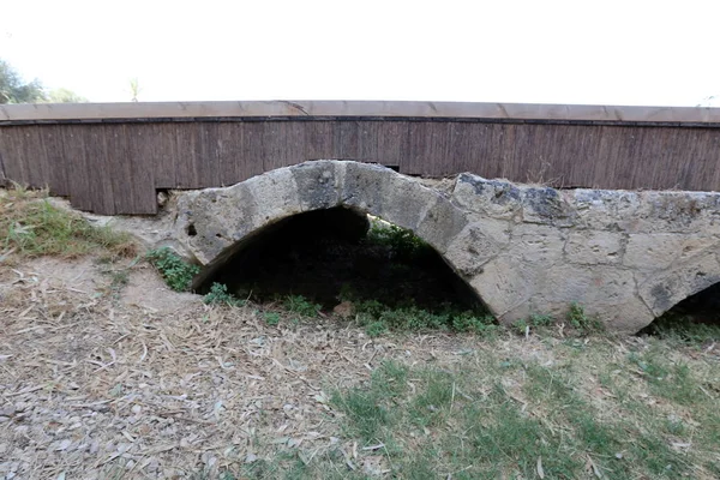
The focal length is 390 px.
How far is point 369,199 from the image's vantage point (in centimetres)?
311

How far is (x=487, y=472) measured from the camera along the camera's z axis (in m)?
1.96

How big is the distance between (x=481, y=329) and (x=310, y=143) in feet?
7.34

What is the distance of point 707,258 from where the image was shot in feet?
10.6

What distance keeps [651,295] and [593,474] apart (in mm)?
1945

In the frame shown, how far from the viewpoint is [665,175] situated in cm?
362

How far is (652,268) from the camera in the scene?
10.6 ft

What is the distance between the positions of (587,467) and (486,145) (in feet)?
8.52

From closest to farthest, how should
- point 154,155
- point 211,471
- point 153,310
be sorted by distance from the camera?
point 211,471
point 153,310
point 154,155

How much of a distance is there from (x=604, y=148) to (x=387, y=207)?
2.17 meters

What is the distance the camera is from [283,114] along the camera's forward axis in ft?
11.6

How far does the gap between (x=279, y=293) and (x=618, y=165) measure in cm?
359

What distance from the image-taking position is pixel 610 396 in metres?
2.51

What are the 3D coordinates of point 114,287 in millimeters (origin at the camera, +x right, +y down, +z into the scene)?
(-1943, 375, 3070)

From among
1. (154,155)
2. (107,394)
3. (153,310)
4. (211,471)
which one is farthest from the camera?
(154,155)

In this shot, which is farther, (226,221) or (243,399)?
(226,221)

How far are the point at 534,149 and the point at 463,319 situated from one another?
1707 millimetres

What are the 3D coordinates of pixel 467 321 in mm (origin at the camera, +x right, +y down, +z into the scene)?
(921, 695, 3324)

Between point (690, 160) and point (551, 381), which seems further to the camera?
point (690, 160)

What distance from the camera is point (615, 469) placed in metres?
2.01

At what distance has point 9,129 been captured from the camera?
3.54m

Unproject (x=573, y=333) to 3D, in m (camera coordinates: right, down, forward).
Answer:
(1.78, 0.78, 3.23)

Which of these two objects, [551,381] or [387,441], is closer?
[387,441]
